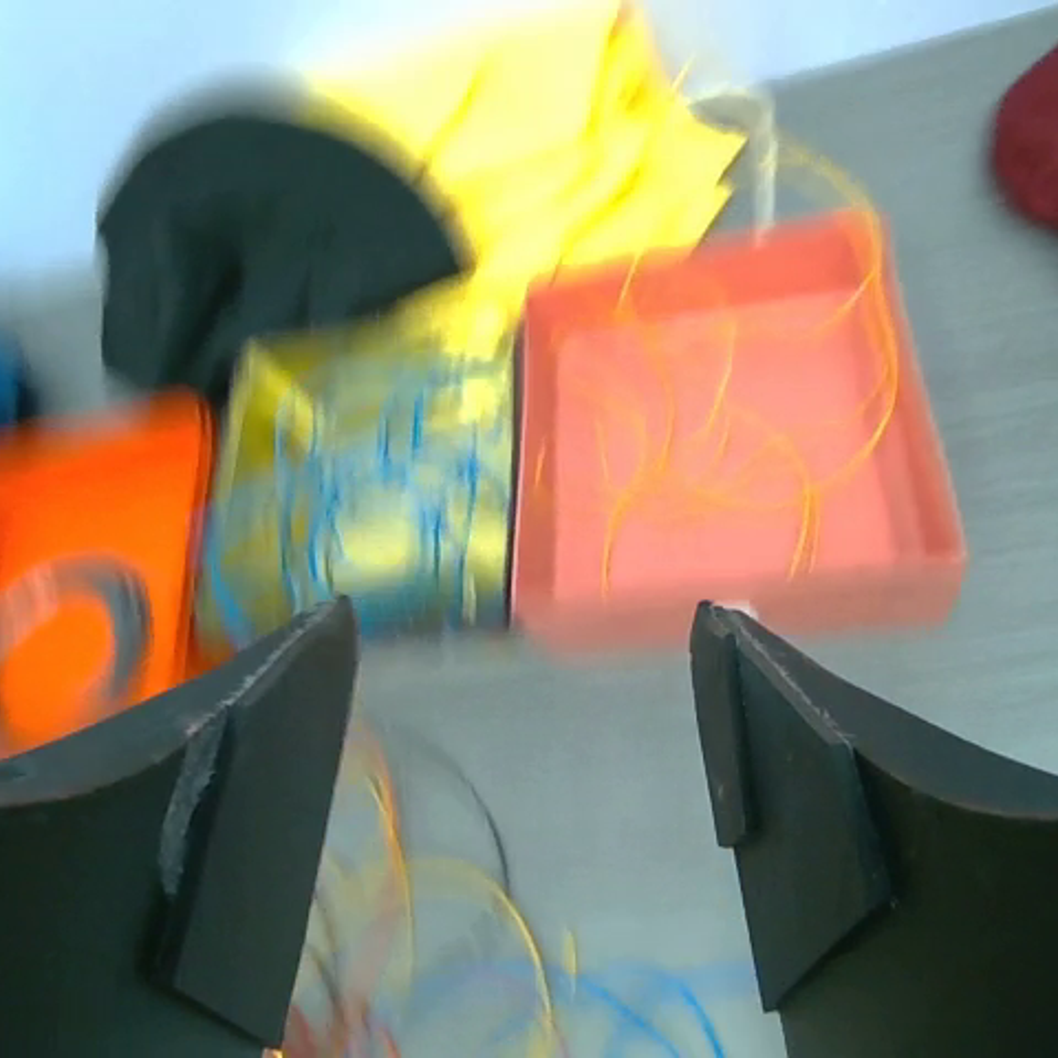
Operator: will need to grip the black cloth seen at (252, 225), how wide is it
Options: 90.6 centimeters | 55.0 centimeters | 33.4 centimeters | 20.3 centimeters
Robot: 20.3 centimeters
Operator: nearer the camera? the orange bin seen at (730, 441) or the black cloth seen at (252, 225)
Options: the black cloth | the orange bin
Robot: the orange bin
